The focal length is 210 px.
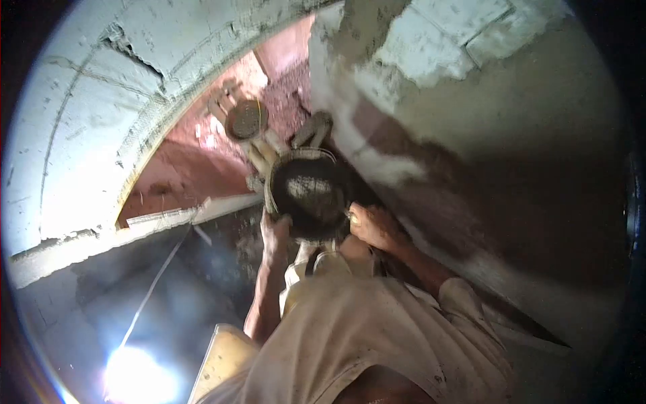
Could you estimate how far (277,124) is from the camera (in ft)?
8.51

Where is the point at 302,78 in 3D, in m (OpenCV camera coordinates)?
(-0.301, -1.884, 2.632)

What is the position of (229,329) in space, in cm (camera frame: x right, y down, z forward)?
(-16.0, 21.2, 28.4)

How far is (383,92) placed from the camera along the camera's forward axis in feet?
2.19

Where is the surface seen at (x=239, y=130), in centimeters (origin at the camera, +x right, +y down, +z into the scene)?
(-52.7, -47.9, 116.9)

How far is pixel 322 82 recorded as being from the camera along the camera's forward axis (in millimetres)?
1055

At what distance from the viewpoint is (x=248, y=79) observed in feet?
8.24

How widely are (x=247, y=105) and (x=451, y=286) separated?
1369 mm

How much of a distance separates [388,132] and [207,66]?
0.83 metres

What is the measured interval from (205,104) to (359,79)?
123.2cm

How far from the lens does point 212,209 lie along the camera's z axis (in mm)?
1015

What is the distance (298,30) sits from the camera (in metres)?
1.79

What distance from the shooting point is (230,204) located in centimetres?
116.7

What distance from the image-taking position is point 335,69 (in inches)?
31.05

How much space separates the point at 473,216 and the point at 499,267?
462 mm

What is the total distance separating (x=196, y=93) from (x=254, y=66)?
275.4 centimetres

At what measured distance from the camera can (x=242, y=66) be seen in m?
2.44
